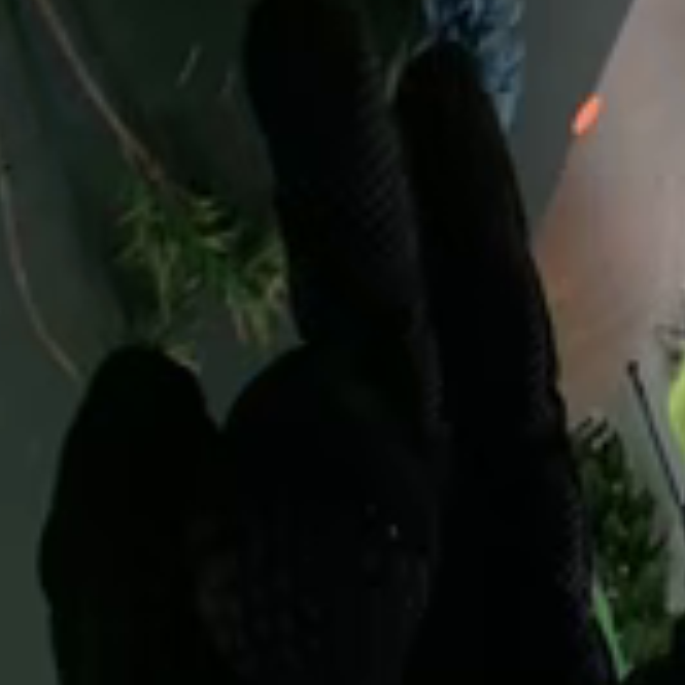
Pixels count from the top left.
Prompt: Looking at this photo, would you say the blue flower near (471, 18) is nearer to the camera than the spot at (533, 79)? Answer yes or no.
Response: yes

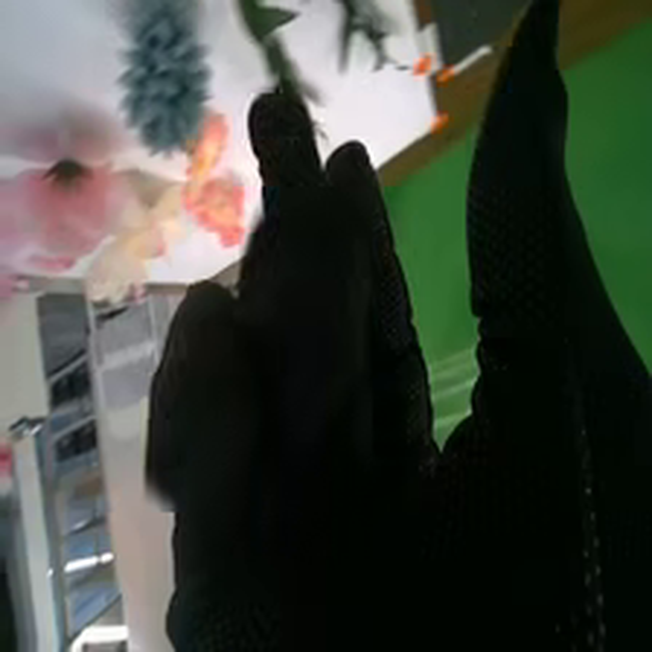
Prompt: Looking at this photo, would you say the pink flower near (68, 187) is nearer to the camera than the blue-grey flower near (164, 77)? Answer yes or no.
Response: no

